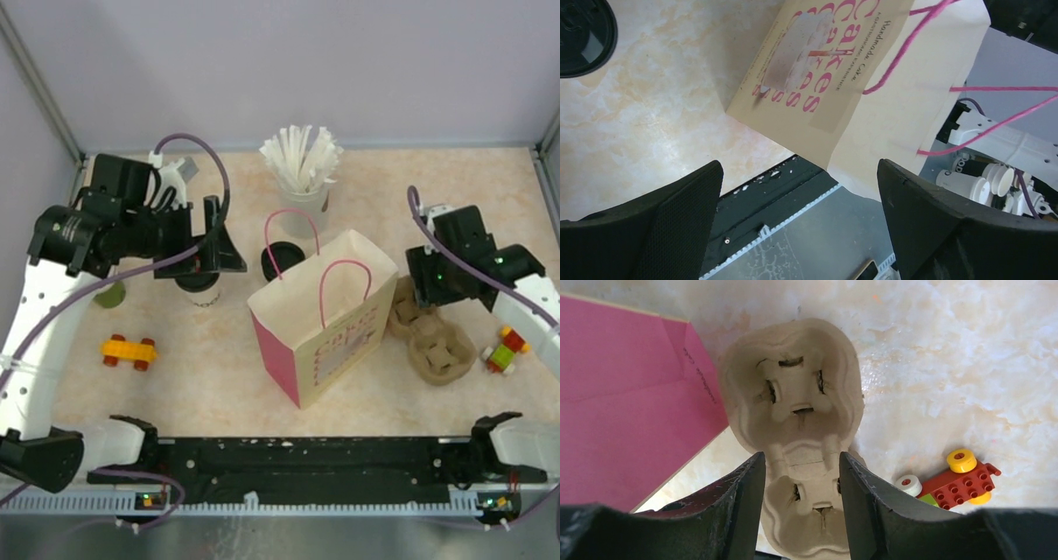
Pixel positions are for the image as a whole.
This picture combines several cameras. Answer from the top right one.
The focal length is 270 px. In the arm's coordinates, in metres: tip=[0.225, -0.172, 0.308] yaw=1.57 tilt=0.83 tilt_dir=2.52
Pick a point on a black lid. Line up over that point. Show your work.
Black lid: pixel (566, 26)
Where the gripper would land: (691, 105)
Error right in the picture ≈ -0.112 m
Error up in the picture ≈ 0.086 m
Picture right, in the arm's axes = (cos(yaw), sin(yaw)) = (cos(1.57), sin(1.57)) = (0.001, 1.000)
Picture up, in the arm's axes = (-sin(yaw), cos(yaw)) = (-1.000, 0.001)
Move = error right · picture right + error up · picture up = -0.112 · (0.001, 1.000) + 0.086 · (-1.000, 0.001) = (-0.086, -0.112) m
New position = tip + move = (0.225, -0.172) + (-0.086, -0.112) = (0.139, -0.284) m
Distance to move = √((-0.086)² + (-0.112)²) = 0.141 m
Lined up before the move (within 0.02 m)? 0.141 ≥ 0.02, so no
